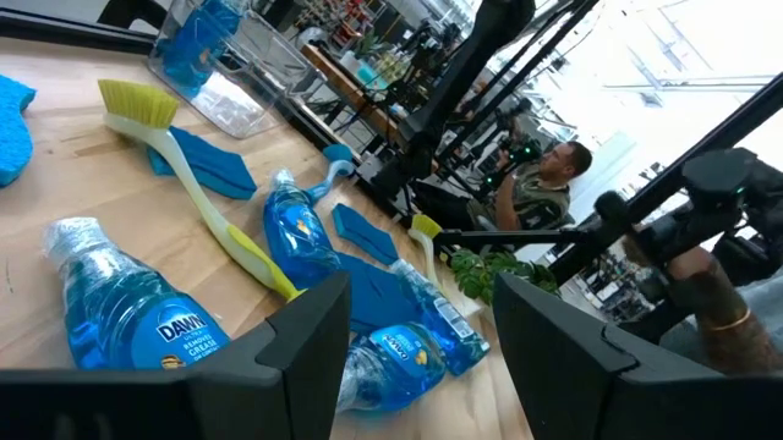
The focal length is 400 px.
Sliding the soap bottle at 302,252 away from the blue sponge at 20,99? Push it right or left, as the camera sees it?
right
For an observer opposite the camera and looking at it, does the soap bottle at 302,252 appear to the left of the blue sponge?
yes
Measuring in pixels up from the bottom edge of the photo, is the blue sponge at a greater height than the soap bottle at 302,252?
yes
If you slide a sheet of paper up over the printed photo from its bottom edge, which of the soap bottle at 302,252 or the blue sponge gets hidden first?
the soap bottle
